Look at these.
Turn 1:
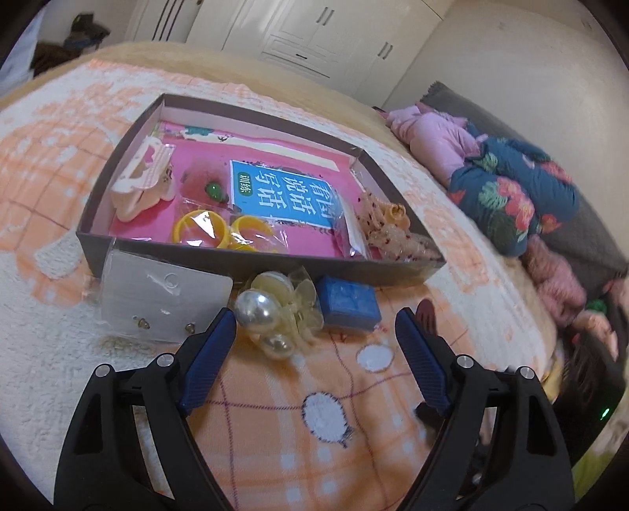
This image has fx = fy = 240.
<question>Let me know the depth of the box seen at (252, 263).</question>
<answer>I'd say 12.2 centimetres.</answer>
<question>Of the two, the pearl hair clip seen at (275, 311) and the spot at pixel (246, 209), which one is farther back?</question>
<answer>The spot at pixel (246, 209).</answer>
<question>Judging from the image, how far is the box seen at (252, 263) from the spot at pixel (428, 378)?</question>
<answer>The distance is about 9.8 centimetres.</answer>
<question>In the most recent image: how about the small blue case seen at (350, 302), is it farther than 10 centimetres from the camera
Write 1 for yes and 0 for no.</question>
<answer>1</answer>
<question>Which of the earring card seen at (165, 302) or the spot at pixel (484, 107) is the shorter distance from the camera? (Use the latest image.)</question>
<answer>Looks like the earring card seen at (165, 302).</answer>
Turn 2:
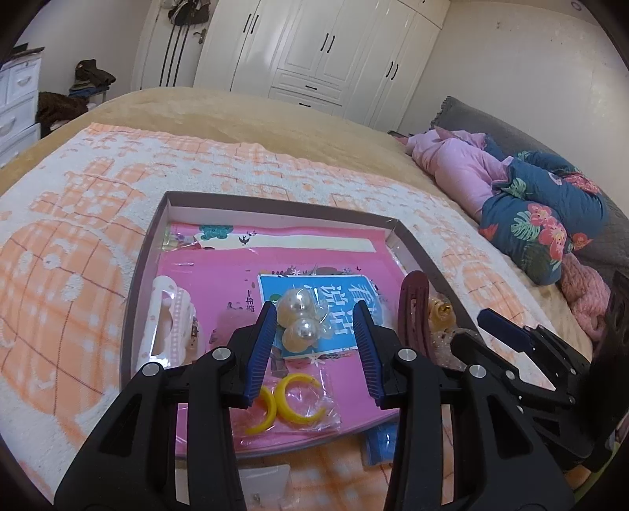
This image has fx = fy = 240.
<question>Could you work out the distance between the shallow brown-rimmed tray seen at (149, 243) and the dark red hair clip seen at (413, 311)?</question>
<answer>The distance is about 23.4 centimetres.</answer>
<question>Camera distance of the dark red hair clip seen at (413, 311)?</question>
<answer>Roughly 20.1 centimetres.</answer>
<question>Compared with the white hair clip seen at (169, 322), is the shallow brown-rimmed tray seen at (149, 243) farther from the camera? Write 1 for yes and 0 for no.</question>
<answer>1</answer>
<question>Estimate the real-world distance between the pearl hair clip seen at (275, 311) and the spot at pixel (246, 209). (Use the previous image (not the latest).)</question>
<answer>It's about 11.0 centimetres.</answer>
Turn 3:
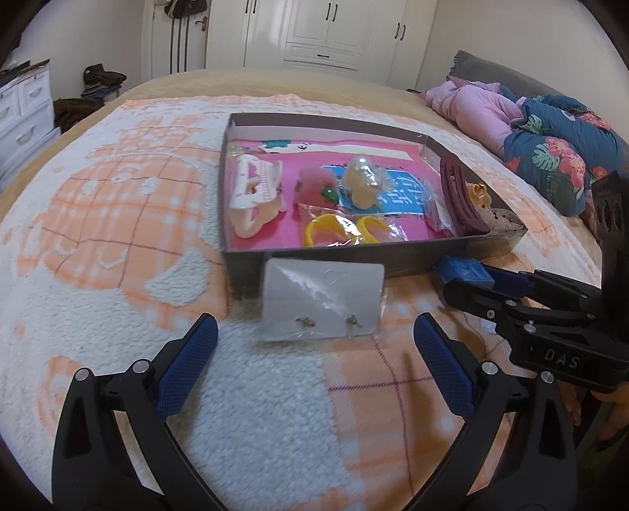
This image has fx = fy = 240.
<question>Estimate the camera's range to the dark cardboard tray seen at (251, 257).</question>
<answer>Looks like 10.8 centimetres.</answer>
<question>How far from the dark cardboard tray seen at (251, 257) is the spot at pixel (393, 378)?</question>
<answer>Close to 9.3 centimetres.</answer>
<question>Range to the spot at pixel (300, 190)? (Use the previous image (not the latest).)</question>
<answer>About 36.7 centimetres.</answer>
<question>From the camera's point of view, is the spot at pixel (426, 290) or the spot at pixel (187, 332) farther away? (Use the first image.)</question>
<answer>That would be the spot at pixel (426, 290).</answer>
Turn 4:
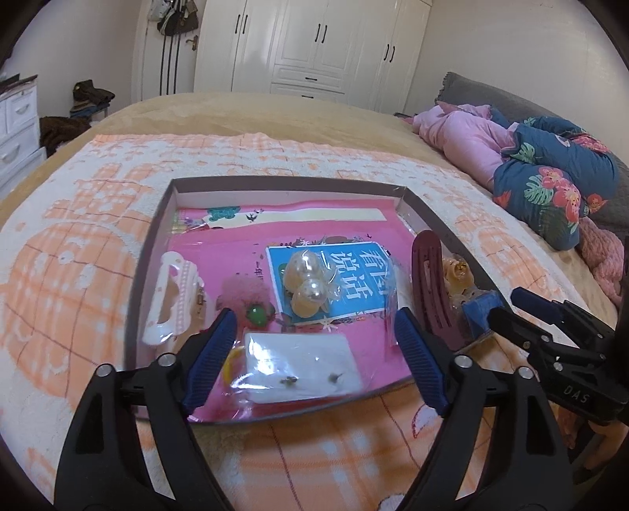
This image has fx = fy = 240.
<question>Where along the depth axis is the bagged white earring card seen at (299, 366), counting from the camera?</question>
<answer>Close to 11.7 centimetres.</answer>
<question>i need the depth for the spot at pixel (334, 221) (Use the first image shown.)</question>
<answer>It's about 22.4 centimetres away.</answer>
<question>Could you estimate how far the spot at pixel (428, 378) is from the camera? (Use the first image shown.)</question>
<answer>I'd estimate 7.2 centimetres.</answer>
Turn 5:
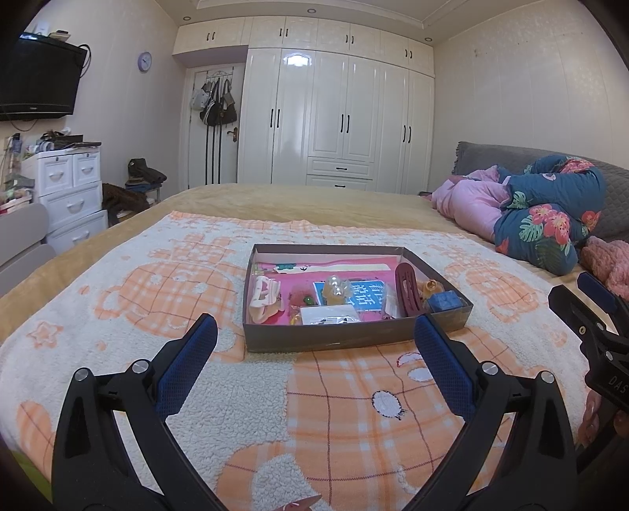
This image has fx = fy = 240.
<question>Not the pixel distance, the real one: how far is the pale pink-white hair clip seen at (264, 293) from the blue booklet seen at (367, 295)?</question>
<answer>They're about 15.8 centimetres apart.</answer>
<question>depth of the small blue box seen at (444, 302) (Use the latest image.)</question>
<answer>I'd say 27.8 centimetres.</answer>
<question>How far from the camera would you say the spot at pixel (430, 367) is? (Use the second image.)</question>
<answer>Estimated at 6.8 centimetres.</answer>
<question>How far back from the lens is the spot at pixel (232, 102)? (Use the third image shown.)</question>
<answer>Roughly 40.5 centimetres from the viewpoint.</answer>
